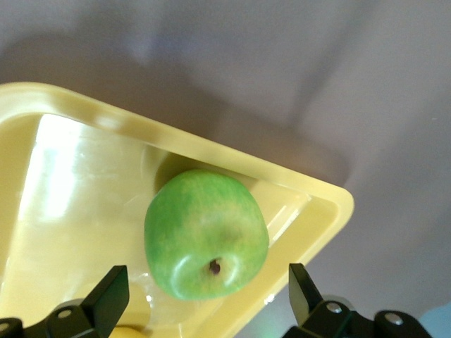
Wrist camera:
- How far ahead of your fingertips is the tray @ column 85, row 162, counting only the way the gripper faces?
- Estimated 0.015 m.
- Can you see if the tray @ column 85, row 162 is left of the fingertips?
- Yes
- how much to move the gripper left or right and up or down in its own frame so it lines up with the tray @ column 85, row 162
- The gripper should go 0.078 m left and 0.063 m up.
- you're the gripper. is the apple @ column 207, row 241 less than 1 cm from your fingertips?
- No
